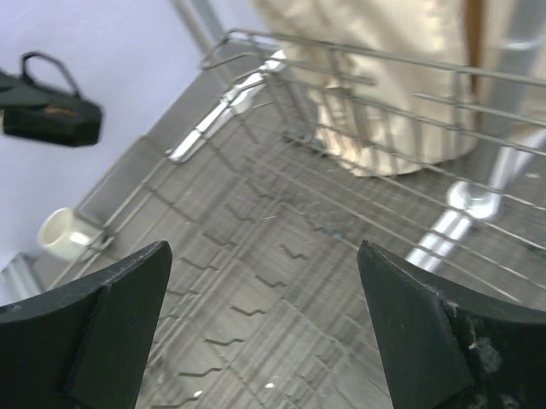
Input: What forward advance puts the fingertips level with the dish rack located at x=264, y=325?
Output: About 89 millimetres.
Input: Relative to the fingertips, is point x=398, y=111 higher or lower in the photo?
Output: Higher.
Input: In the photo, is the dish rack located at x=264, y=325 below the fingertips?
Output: Yes.
